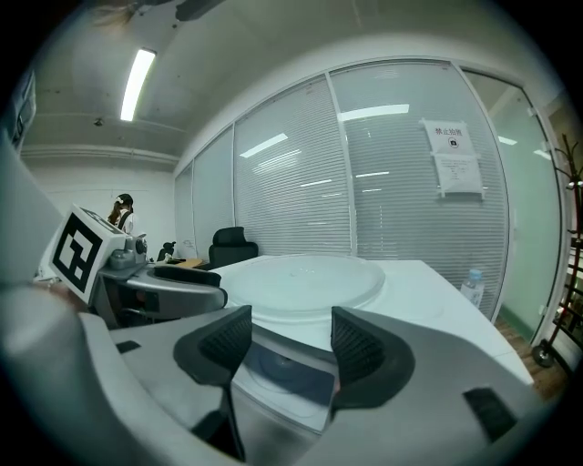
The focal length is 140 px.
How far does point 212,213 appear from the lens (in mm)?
1486

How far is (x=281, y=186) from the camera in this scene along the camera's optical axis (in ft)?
3.23

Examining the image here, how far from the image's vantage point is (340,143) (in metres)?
0.74

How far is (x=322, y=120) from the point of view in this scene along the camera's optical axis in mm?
774

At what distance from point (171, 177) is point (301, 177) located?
3.04 meters

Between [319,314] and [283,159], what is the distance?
3.494 feet

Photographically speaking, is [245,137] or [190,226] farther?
[190,226]

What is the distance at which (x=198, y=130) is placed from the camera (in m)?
1.63

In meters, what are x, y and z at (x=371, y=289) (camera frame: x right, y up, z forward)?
(0.106, -0.071, 0.162)

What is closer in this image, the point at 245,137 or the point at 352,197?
the point at 352,197

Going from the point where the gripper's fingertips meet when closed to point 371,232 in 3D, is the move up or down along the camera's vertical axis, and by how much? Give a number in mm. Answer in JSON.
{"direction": "up", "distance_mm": 78}

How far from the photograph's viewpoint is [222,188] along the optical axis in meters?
1.35

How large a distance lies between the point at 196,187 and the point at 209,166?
1.418 feet

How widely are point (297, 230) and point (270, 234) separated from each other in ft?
0.81

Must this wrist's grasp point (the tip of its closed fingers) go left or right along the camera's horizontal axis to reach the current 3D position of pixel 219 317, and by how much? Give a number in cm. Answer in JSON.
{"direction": "left", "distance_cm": 3.7}

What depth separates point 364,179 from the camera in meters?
0.70

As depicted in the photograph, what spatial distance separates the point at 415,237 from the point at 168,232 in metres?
3.52

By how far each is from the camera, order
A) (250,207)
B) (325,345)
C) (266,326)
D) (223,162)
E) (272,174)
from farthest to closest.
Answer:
(223,162), (250,207), (272,174), (266,326), (325,345)

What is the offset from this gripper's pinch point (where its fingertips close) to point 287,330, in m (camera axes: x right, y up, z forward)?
(0.003, -0.030, 0.001)

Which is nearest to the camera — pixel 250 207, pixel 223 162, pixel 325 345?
pixel 325 345

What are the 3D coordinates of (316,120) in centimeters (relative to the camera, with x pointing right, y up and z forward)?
(17.5, 82.9, 79.6)

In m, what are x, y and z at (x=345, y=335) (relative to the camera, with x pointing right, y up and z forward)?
(0.032, -0.058, 0.068)

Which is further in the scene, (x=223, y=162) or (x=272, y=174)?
(x=223, y=162)

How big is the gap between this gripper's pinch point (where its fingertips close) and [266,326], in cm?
3.5

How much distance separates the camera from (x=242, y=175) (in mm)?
1185

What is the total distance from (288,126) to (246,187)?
0.63 m

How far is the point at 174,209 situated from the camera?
228.6 centimetres
